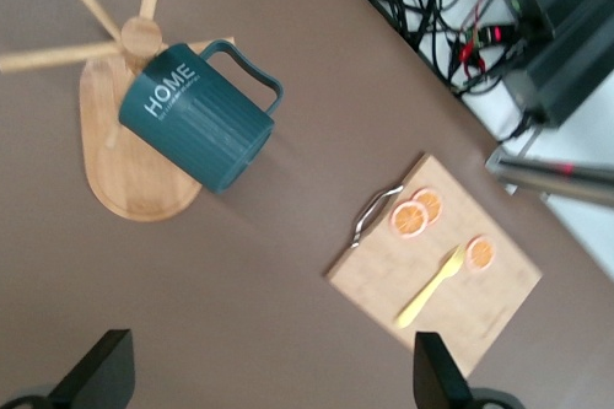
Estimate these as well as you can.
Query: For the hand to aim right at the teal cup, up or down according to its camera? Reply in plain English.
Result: Shift up.
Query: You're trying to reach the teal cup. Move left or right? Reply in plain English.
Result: That's left.
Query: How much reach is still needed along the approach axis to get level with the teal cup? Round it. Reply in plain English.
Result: About 0.19 metres along the axis.
